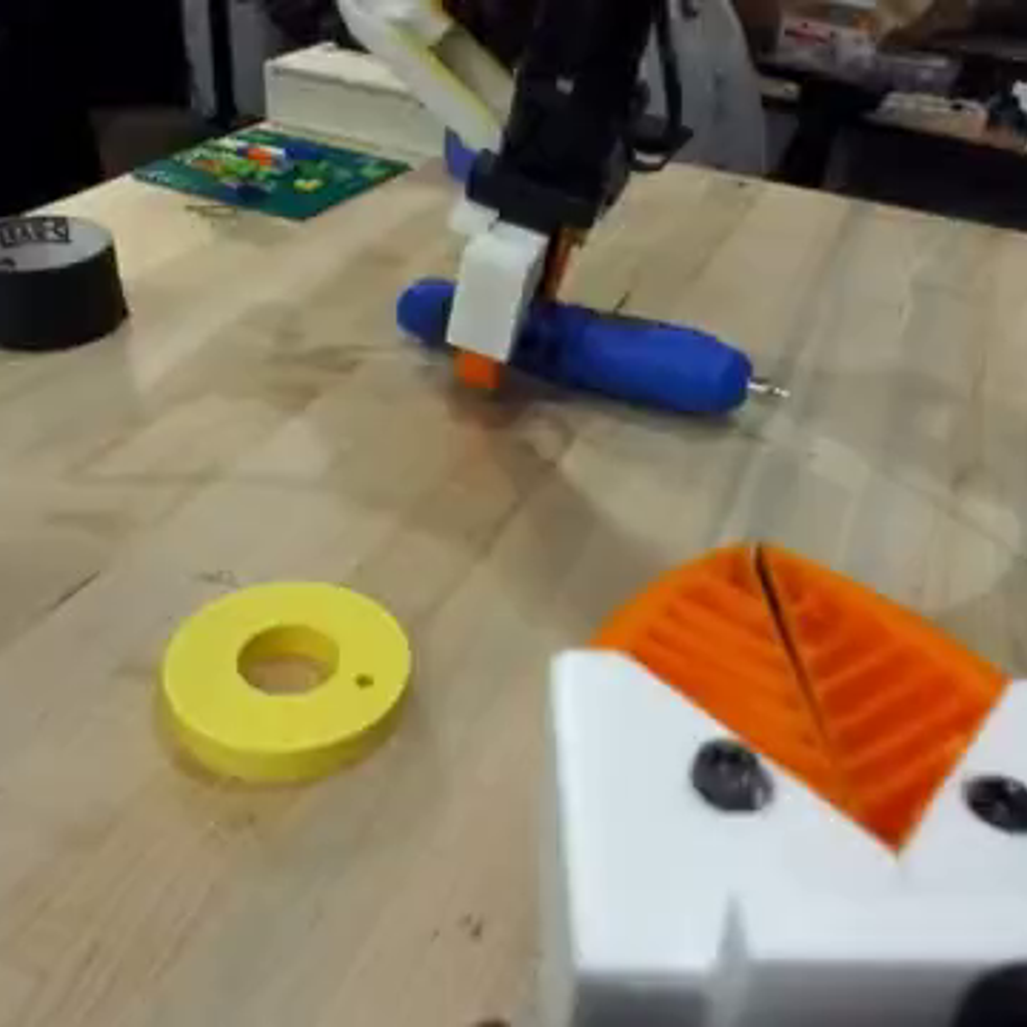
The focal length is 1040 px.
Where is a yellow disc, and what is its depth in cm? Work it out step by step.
Location: (261, 737)
Opposite edges: (164, 681), (406, 681)
Apparent size = 406 - 164 = 242 px
Real size: about 8.4 cm
Depth = focal length * real size / apparent size = 1040 * 8.4 / 242 = 36.1 cm
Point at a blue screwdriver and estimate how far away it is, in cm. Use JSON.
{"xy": [660, 366], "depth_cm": 55.1}
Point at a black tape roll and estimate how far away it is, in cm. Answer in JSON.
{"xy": [38, 261], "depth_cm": 57.3}
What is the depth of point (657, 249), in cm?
78.0
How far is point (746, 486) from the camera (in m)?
0.522
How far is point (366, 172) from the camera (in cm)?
85.1
